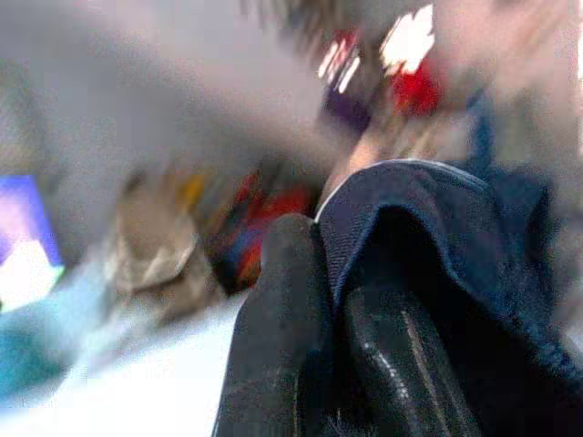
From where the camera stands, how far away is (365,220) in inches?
2.77

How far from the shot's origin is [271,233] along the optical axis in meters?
0.084

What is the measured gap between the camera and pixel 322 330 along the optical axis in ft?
0.190

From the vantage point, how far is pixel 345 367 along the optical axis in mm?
65

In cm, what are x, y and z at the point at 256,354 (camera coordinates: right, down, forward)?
(-0.6, 2.1, 5.7)

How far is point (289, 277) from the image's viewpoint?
0.065 metres

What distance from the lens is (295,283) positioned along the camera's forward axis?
6.3 cm

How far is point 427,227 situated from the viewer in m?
0.069

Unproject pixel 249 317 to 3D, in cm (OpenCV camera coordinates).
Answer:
(-0.8, 1.7, 6.2)

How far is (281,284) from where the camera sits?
6.4 centimetres

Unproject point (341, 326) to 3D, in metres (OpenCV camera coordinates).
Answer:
(0.008, 0.019, 0.065)

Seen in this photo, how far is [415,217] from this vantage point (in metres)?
0.072
